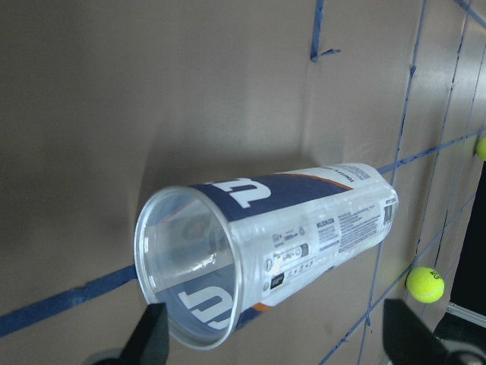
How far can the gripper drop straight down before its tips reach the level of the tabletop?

About 77 mm.

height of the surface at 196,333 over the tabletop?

About 48 mm.

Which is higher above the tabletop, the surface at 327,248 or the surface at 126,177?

The surface at 327,248.

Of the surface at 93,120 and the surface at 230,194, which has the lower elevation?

The surface at 93,120.

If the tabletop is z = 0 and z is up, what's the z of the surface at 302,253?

About 74 mm.

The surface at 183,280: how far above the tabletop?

About 22 mm.

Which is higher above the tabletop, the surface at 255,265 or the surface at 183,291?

The surface at 255,265.

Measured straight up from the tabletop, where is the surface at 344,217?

About 71 mm.

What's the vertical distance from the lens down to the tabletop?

About 155 mm.

